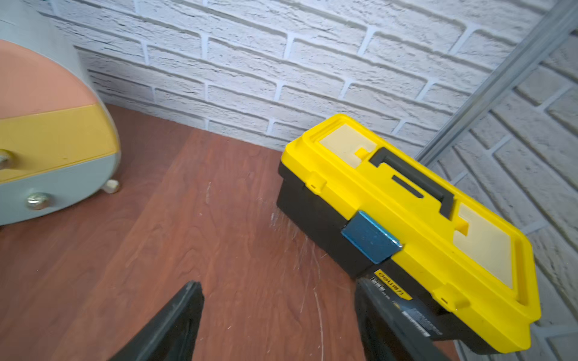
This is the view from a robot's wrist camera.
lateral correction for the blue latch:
Right
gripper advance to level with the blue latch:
16 cm
